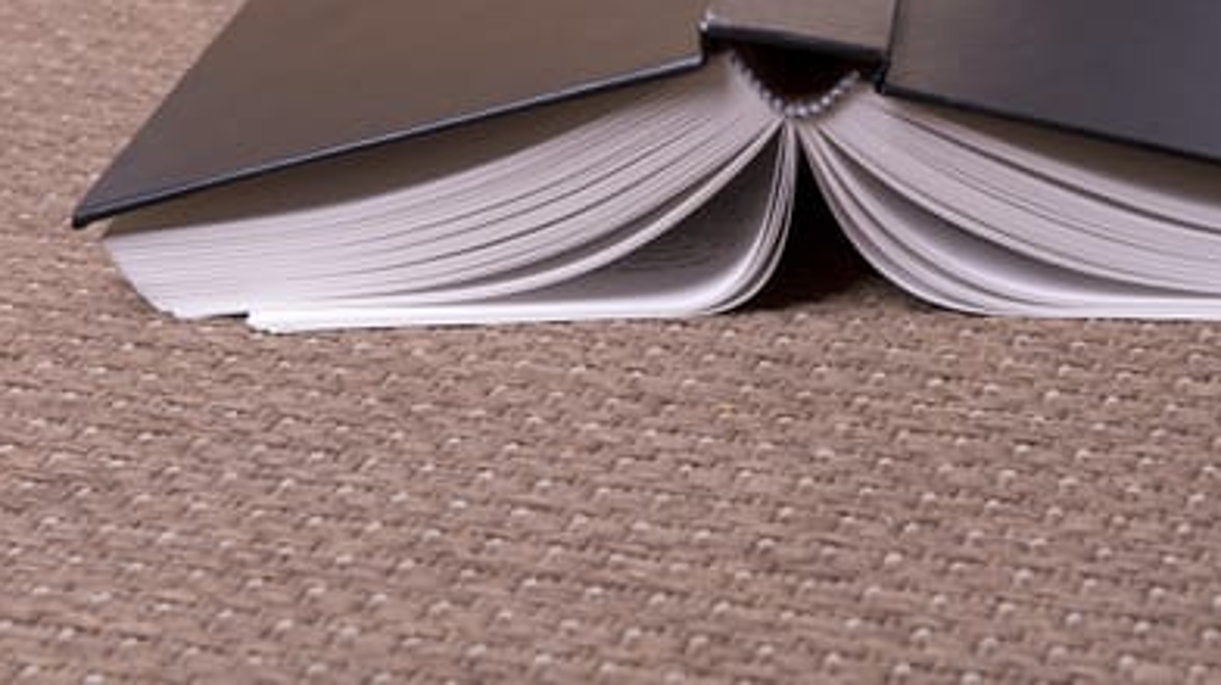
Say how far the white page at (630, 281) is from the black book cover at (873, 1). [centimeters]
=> approx 8.5 cm
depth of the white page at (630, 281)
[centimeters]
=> I'd say 82.9 cm.
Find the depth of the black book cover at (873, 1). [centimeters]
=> About 80.4 cm.
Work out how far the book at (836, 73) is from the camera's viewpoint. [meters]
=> Depth: 0.810 m.
